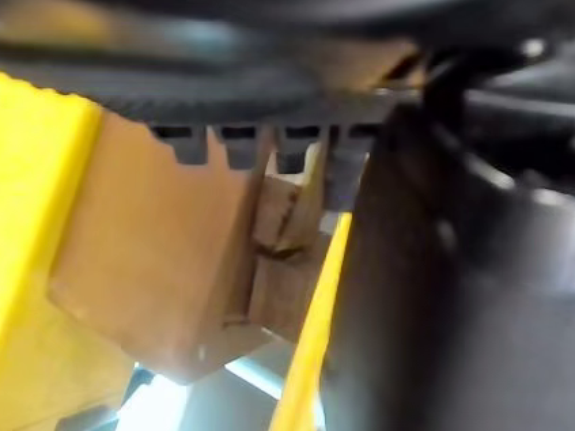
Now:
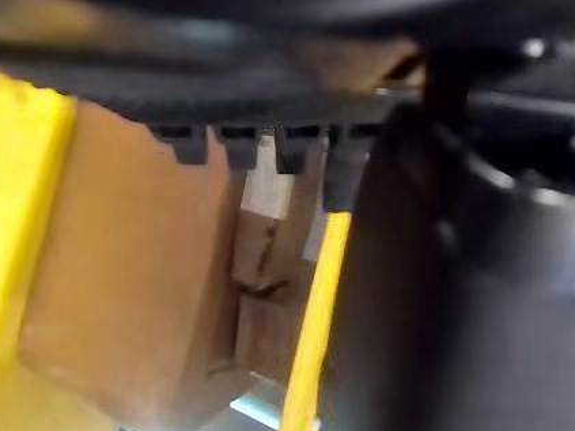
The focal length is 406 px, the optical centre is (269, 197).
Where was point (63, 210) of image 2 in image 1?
[97, 165]
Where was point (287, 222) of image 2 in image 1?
[308, 192]
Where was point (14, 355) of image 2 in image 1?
[43, 295]
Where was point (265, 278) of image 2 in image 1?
[284, 240]
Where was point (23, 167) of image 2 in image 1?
[64, 122]
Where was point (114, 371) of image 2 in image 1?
[136, 317]
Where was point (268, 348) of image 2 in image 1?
[280, 308]
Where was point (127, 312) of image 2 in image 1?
[151, 263]
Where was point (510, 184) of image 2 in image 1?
on the gripper
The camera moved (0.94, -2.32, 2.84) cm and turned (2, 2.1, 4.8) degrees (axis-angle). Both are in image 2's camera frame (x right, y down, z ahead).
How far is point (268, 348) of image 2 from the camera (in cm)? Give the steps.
In image 1: (280, 308)
Lens distortion: small
Corrected for the turn = (280, 308) rotated by (-2, -2.1, -4.8) degrees = (275, 323)
Shift in y = 323 − 348 = -25 px
Pixels from centre = 323 − 197 = 126 px
Depth = (focal length × move down − pixels from centre × move ahead) / shift = (406 × (-2.32) − 126 × 2.84) / (-25) = (-941.92 − 357.84) / (-25) = -1299.76 / (-25) = 52.0 cm
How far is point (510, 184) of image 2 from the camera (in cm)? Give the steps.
In image 1: it moves with the camera, so can't triangulate
Depth ≈ 4.2 cm
